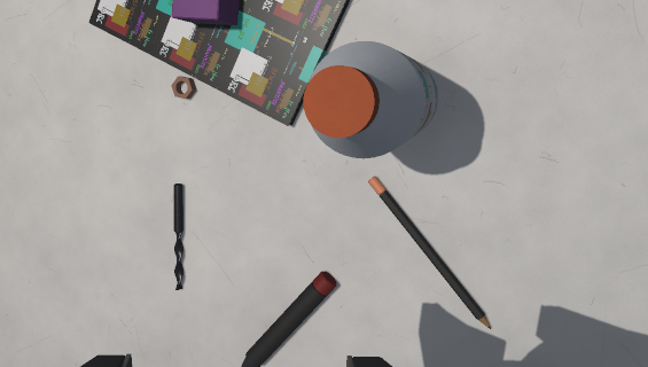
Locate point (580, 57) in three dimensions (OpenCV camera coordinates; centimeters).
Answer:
(16.0, -7.9, 37.7)

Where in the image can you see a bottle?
(358, 100)

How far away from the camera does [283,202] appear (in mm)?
440

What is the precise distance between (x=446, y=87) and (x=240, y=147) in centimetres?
15.8

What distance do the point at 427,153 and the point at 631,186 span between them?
0.410ft

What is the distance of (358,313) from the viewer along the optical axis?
439 mm

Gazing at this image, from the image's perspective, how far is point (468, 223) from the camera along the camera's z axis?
40.9 cm

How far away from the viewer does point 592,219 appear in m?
0.390

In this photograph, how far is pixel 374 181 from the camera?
1.358ft

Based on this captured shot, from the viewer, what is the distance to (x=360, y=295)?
0.436 metres

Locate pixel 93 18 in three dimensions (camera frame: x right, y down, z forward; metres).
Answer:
(-0.186, -0.133, 0.446)

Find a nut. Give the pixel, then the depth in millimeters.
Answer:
[178, 87], 444 millimeters

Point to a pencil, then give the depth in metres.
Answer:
[429,250], 0.412 metres

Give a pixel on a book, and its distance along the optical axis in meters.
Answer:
[273,2], 0.408 meters

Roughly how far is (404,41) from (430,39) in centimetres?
1.8

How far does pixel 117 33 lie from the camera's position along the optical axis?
1.452ft

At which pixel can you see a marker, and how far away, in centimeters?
(288, 321), 43.7 centimeters

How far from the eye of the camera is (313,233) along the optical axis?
438mm
